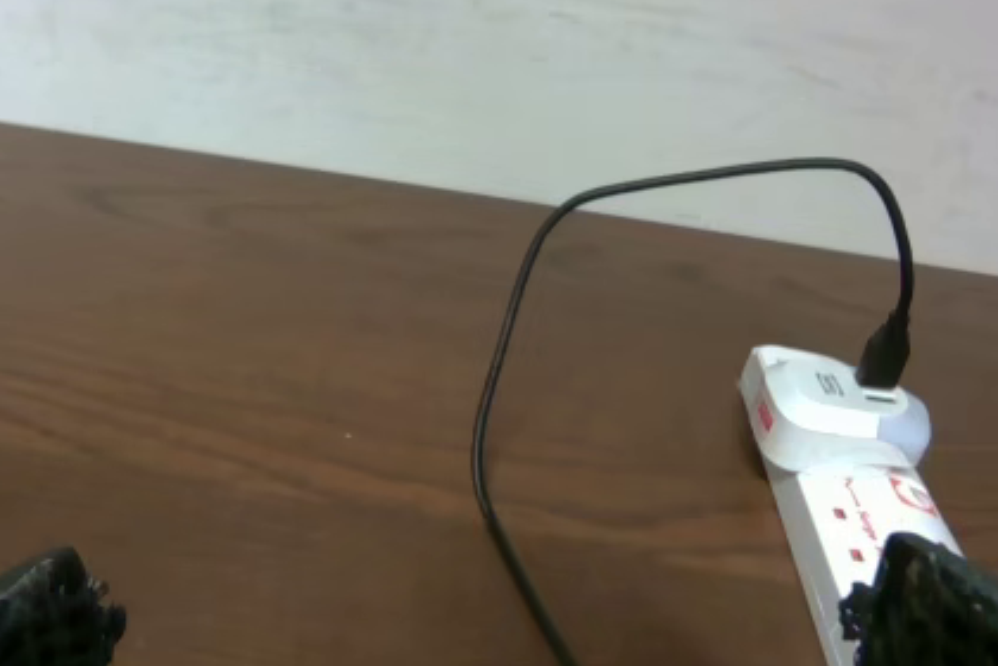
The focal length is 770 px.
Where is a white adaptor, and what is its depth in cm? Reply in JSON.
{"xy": [839, 431], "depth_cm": 33.6}
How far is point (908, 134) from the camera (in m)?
0.55
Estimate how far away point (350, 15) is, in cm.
56.2
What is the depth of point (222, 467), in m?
0.34
